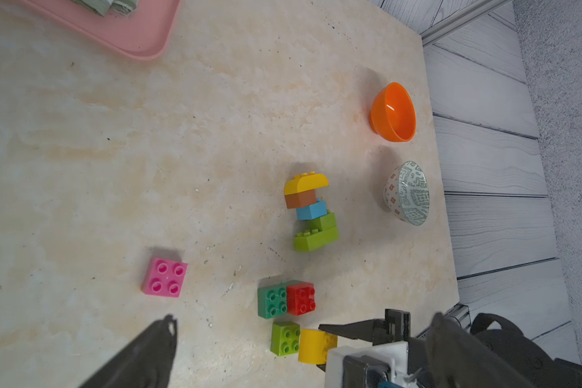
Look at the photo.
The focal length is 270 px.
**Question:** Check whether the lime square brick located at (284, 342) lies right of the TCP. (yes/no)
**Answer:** no

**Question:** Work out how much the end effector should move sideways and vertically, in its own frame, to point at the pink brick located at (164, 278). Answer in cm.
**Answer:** left by 12.8 centimetres / down by 11.5 centimetres

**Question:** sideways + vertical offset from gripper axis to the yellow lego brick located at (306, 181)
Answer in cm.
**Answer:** right by 1.5 centimetres / down by 9.1 centimetres

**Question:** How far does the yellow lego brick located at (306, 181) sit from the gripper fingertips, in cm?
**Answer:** 28.5 centimetres

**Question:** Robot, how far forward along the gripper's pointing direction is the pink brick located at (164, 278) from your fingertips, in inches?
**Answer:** 5.1 inches

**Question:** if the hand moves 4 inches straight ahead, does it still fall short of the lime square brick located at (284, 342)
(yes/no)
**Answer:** yes

